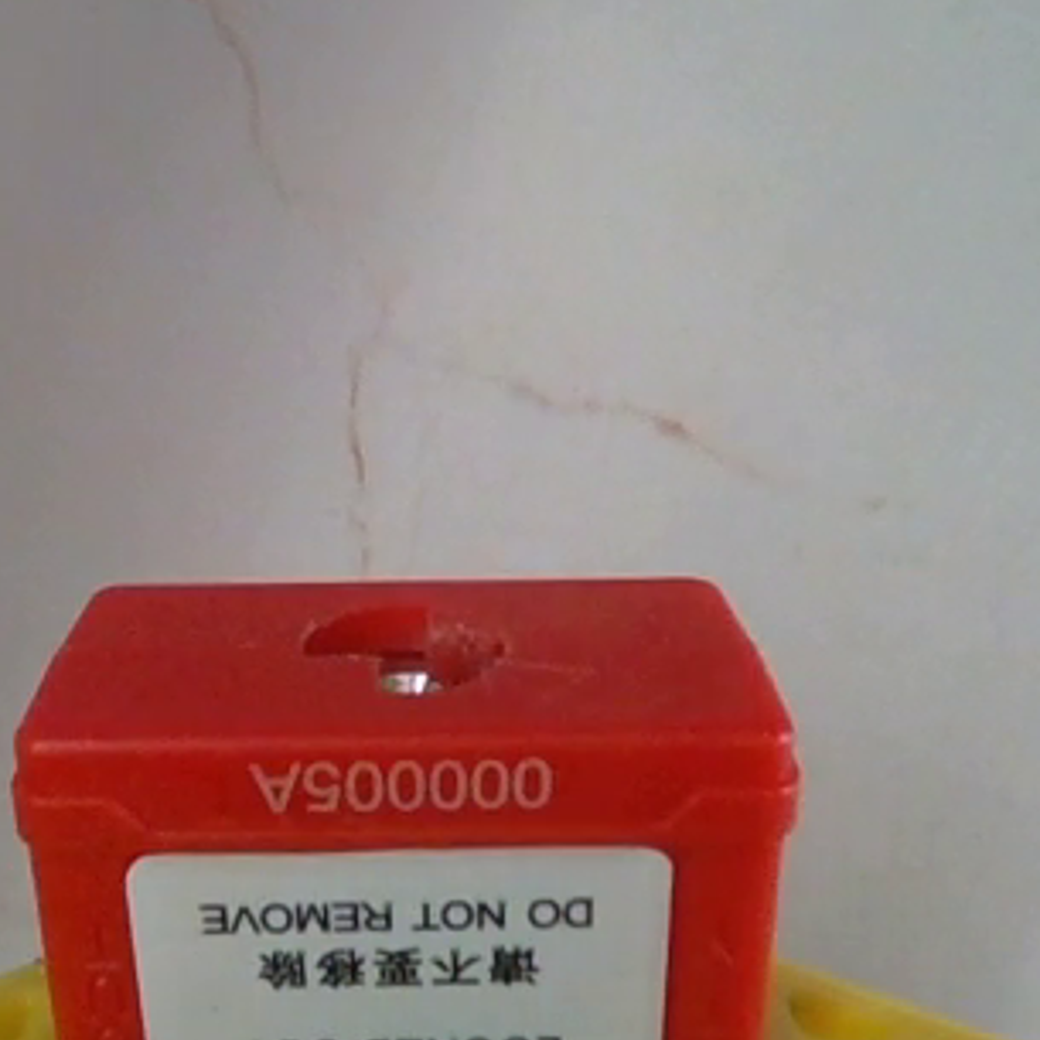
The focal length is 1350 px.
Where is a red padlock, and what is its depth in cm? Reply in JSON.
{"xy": [407, 864], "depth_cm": 6.6}
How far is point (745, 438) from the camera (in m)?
0.15
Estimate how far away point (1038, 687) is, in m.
0.14
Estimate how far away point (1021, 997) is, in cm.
13.7
